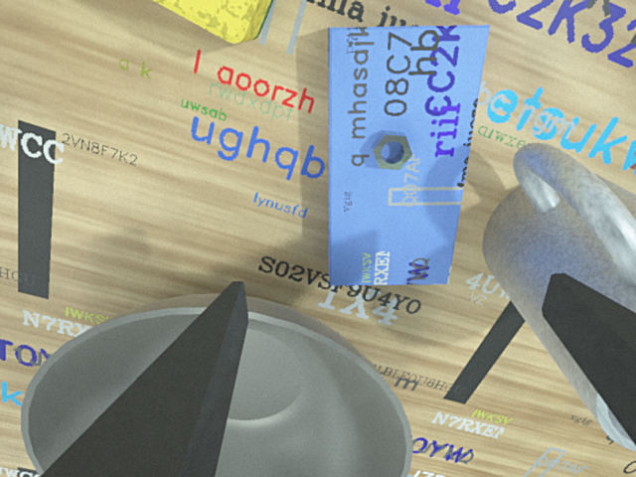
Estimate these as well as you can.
hand lined up w/ the nut to within 1 centimetre?
no
Determine the left-right offset of the box at pixel x=437, y=129 from the fingertips. A rough figure will do. Write numbers in words.
two centimetres right
Tell me whether the bowl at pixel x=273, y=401 sits left of the fingers.
yes
What's nearer the fingertips, the mug or point x=436, y=337?
the mug
Tell me how to nudge the arm so it's aiming right at point x=342, y=362. A rough figure will do. Write numbers in words.
one centimetre left, nine centimetres down
